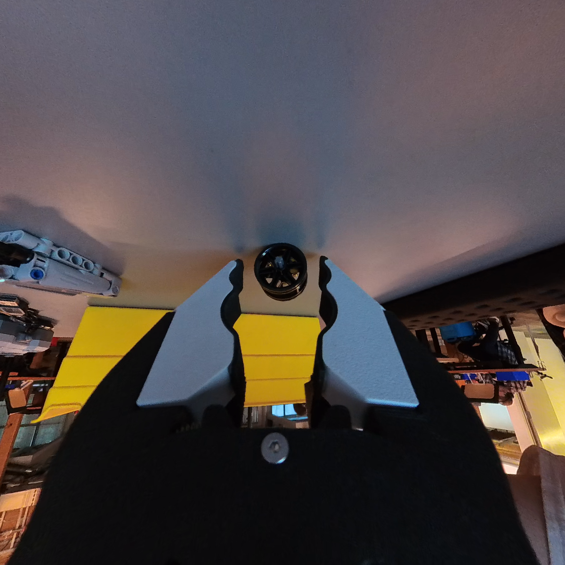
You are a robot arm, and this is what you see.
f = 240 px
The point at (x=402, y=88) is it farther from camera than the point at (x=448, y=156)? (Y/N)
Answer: N.
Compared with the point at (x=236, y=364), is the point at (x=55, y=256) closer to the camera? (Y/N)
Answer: N.
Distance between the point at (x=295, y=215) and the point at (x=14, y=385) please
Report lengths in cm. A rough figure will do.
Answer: I'd say 457 cm.
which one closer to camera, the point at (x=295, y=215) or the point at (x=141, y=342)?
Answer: The point at (x=141, y=342) is nearer the lens.
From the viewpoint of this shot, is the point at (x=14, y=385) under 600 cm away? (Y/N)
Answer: Y.
